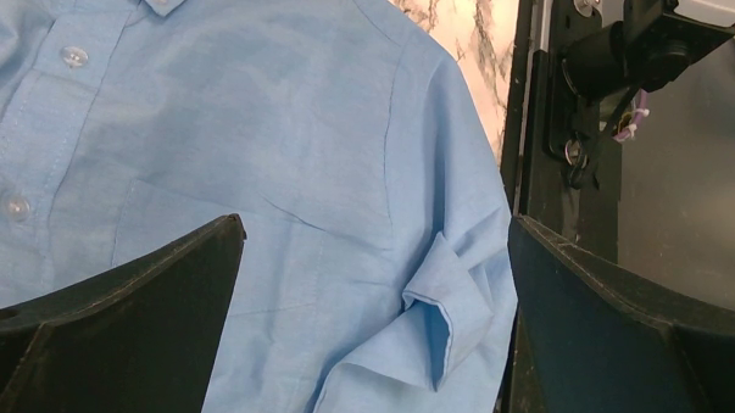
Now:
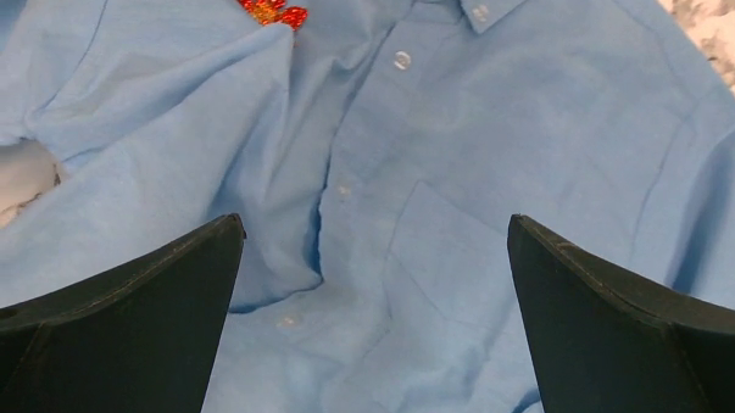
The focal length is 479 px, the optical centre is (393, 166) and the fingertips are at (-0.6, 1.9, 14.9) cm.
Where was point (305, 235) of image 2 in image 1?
out of view
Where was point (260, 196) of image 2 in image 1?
out of view
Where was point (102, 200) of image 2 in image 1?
out of view
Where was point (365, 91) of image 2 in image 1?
[25, 95]
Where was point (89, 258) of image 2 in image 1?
out of view
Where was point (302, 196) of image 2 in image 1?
out of view
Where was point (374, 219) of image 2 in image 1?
[80, 233]
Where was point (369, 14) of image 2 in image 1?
[8, 6]
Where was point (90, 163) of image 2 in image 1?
out of view
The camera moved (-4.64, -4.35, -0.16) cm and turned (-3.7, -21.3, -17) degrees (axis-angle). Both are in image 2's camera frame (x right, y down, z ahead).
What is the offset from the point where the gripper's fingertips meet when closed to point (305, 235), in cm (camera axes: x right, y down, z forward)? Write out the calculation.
Match in image 1: out of view, so can't triangulate
Depth by eye ~ 20.8 cm
Right of the camera = (x - centre x) * depth / focal length = (305 - 393) * 20.8 / 479 = -3.8 cm
Down from the camera = (y - centre y) * depth / focal length = (235 - 166) * 20.8 / 479 = 3.0 cm
From the fingertips = (right, down, depth) - fingertips = (-3.8, 3.0, 20.8) - (-0.6, 1.9, 14.9) = (-3.2, 1.1, 5.9) cm
Between the fingers? no
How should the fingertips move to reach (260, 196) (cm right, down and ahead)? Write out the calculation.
Match in image 1: out of view, so can't triangulate
Depth by eye ~ 18.5 cm
Right of the camera = (x - centre x) * depth / focal length = (260 - 393) * 18.5 / 479 = -5.1 cm
Down from the camera = (y - centre y) * depth / focal length = (196 - 166) * 18.5 / 479 = 1.2 cm
From the fingertips = (right, down, depth) - fingertips = (-5.1, 1.2, 18.5) - (-0.6, 1.9, 14.9) = (-4.5, -0.7, 3.6) cm
Between the fingers? no
